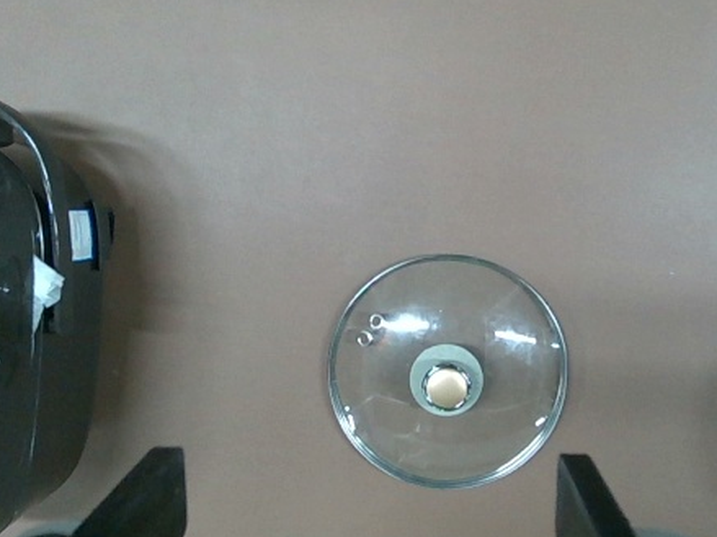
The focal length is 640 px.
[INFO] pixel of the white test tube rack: not in this picture
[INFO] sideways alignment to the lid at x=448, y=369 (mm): 43 to the right
